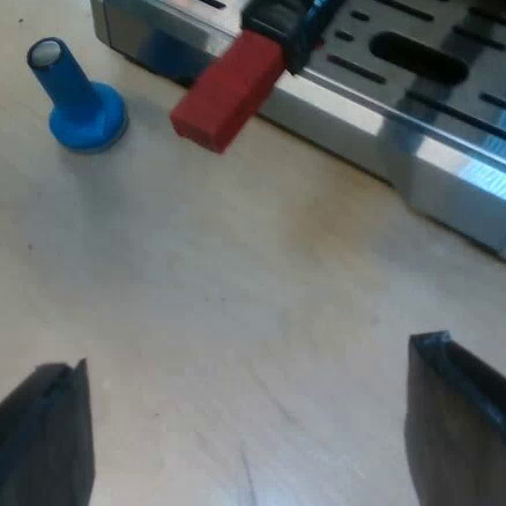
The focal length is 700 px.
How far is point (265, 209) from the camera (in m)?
0.417
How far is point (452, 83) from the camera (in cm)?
36.5
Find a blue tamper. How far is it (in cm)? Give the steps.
Pixel: (89, 112)
Opposite edges: (28, 60), (115, 142)
Apparent span = √((115 - 28)² + (142 - 60)²) = 120 px
Real span ≈ 7.3 cm
Distance from the camera = focal length · real span / apparent span = 700 · 7.3 / 120 = 42.6 cm
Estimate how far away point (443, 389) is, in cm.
10.1
